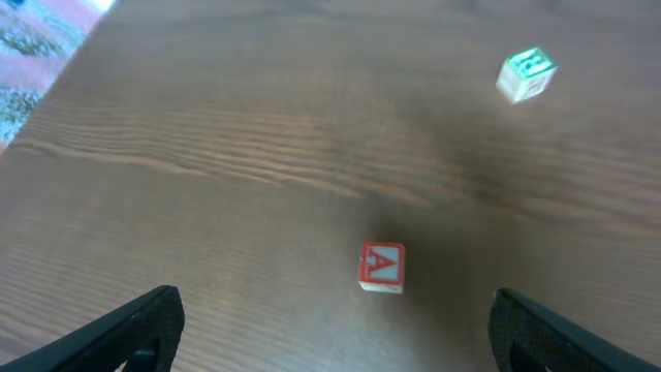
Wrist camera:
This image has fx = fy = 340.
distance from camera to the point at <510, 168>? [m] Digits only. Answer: 0.281
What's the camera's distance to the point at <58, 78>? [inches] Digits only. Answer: 18.0
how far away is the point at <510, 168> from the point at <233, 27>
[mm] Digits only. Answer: 371
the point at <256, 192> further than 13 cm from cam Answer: yes
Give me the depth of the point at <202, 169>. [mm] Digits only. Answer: 339
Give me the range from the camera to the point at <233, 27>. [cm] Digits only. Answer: 43.4
